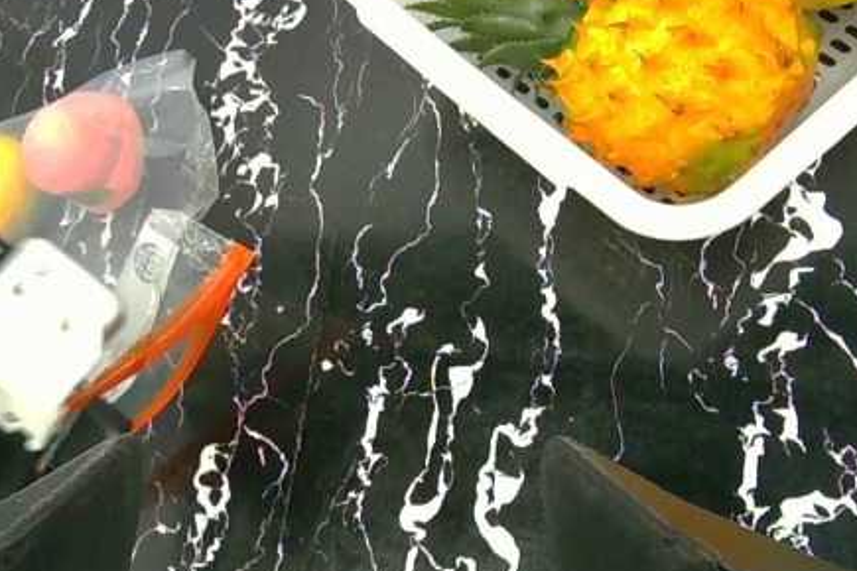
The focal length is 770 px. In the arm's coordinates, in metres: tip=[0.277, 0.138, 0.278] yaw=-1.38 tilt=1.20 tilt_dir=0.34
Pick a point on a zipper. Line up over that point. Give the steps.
Zipper: at (174, 339)
Spot straight below the gripper: (541, 542)
Offset right in the picture ≈ -0.168 m
Offset up in the picture ≈ 0.104 m
Picture right, in the arm's axes = (cos(yaw), sin(yaw)) = (cos(-1.38), sin(-1.38)) = (0.190, -0.982)
Picture up, in the arm's axes = (-sin(yaw), cos(yaw)) = (0.982, 0.190)
Move = offset right · picture right + offset up · picture up = -0.168 · (0.190, -0.982) + 0.104 · (0.982, 0.190) = (0.070, 0.185) m
Goal = tip + move = (0.277, 0.138) + (0.070, 0.185) = (0.347, 0.323) m
Distance to move = √(0.070² + 0.185²) = 0.198 m
Lined up already (within 0.02 m)? 0.198 ≥ 0.02, so no
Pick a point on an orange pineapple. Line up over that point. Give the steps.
Orange pineapple: at (686, 63)
Spot straight below the gripper: (541, 542)
Offset right in the picture ≈ 0.089 m
Offset up in the picture ≈ 0.179 m
Picture right, in the arm's axes = (cos(yaw), sin(yaw)) = (cos(-1.38), sin(-1.38)) = (0.190, -0.982)
Picture up, in the arm's axes = (-sin(yaw), cos(yaw)) = (0.982, 0.190)
Move = offset right · picture right + offset up · picture up = 0.089 · (0.190, -0.982) + 0.179 · (0.982, 0.190) = (0.193, -0.053) m
Goal = tip + move = (0.277, 0.138) + (0.193, -0.053) = (0.470, 0.085) m
Distance to move = √(0.193² + (-0.053)²) = 0.200 m
Lined up already (within 0.02 m)? 0.200 ≥ 0.02, so no
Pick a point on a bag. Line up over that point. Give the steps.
Bag: at (87, 152)
Spot straight below the gripper: (541, 542)
Offset right in the picture ≈ -0.249 m
Offset up in the picture ≈ 0.242 m
Picture right, in the arm's axes = (cos(yaw), sin(yaw)) = (cos(-1.38), sin(-1.38)) = (0.190, -0.982)
Picture up, in the arm's axes = (-sin(yaw), cos(yaw)) = (0.982, 0.190)
Move = offset right · picture right + offset up · picture up = -0.249 · (0.190, -0.982) + 0.242 · (0.982, 0.190) = (0.190, 0.290) m
Goal = tip + move = (0.277, 0.138) + (0.190, 0.290) = (0.467, 0.428) m
Distance to move = √(0.190² + 0.290²) = 0.347 m
Lined up already (within 0.02 m)? 0.347 ≥ 0.02, so no
